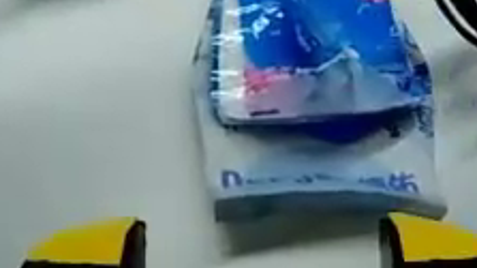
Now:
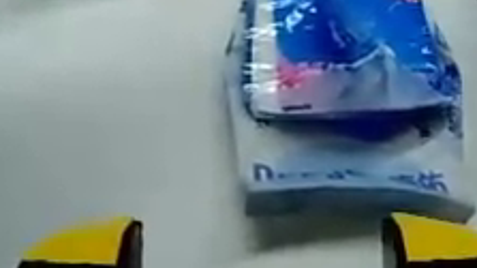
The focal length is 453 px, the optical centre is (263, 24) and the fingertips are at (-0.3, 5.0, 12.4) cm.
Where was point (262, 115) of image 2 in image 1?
[230, 121]
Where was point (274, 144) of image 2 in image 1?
[243, 150]
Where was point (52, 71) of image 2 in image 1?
[25, 84]
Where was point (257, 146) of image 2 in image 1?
[226, 153]
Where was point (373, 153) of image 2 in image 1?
[342, 156]
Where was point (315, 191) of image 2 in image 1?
[284, 196]
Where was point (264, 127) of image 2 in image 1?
[232, 133]
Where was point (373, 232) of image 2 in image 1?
[366, 233]
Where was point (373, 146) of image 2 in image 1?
[342, 149]
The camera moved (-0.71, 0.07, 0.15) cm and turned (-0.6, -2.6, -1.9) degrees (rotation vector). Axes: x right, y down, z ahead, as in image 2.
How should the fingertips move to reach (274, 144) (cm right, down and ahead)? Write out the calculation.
Same point in image 1: (243, 150)
Lens distortion: too large to triangulate
Depth ~ 19.9 cm
Right of the camera = (x - centre x) * depth / focal length = (274 - 263) * 19.9 / 453 = 0.5 cm
Down from the camera = (y - centre y) * depth / focal length = (144 - 24) * 19.9 / 453 = 5.3 cm
From the fingertips = (right, down, depth) - fingertips = (0.5, 5.3, 19.9) - (-0.3, 5.0, 12.4) = (0.8, 0.3, 7.5) cm
Would the fingertips close on that exact spot? no
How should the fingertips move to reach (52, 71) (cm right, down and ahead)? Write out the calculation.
Same point in image 1: (25, 84)
Lens distortion: too large to triangulate
Depth ~ 24.5 cm
Right of the camera ~ -12.4 cm
Down from the camera ~ 2.8 cm
From the fingertips = (right, down, depth) - fingertips = (-12.4, 2.8, 24.5) - (-0.3, 5.0, 12.4) = (-12.1, -2.2, 12.1) cm
Would the fingertips close on that exact spot? no
